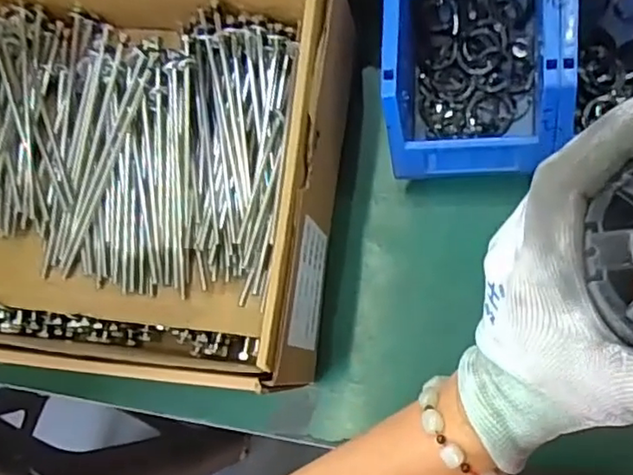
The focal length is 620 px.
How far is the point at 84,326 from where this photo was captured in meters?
0.46

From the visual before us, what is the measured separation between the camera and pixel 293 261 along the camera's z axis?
375 millimetres

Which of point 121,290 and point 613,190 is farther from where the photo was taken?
point 121,290

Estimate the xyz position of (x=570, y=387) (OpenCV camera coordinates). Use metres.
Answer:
(0.096, 0.056, 0.215)

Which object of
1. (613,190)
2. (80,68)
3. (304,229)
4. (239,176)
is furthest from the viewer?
(80,68)

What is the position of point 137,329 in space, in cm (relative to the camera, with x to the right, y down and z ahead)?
(-12.6, 7.1, 46.5)

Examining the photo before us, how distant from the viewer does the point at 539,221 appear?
0.20 metres

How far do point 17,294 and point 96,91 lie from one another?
0.505ft

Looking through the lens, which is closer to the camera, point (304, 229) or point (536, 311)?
point (536, 311)

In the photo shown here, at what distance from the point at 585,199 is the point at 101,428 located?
1.27 meters

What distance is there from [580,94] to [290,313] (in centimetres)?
24.7

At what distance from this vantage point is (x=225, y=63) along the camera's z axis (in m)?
0.46

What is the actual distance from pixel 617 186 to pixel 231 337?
29.4cm

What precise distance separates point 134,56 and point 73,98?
62mm

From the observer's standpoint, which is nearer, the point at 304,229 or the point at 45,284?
the point at 304,229

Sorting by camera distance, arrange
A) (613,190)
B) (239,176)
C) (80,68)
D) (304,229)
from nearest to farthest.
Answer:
(613,190), (304,229), (239,176), (80,68)

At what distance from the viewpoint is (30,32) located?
517 mm

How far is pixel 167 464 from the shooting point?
0.95 metres

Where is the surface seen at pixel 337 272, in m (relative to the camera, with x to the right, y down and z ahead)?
(0.019, 0.029, 0.459)

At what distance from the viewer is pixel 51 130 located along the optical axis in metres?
0.49

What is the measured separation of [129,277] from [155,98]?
123 millimetres

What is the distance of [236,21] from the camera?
1.516ft

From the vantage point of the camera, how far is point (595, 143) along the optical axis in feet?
0.66
